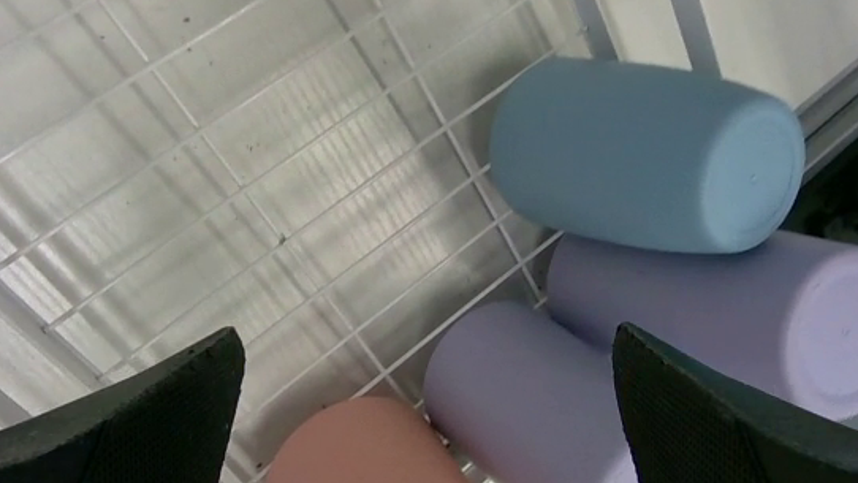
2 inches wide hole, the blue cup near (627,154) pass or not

no

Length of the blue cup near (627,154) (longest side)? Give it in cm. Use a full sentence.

The estimated length of the blue cup near (627,154) is 11.8 centimeters.

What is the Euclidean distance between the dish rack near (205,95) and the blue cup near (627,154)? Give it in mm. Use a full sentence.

The straight-line distance between the dish rack near (205,95) and the blue cup near (627,154) is 166 millimeters.

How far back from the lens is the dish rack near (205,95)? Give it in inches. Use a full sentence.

Seen from the camera, the dish rack near (205,95) lies at a depth of 9.8 inches.

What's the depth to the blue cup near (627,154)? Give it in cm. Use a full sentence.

Along the camera's viewing axis, the blue cup near (627,154) is 21.2 centimeters out.

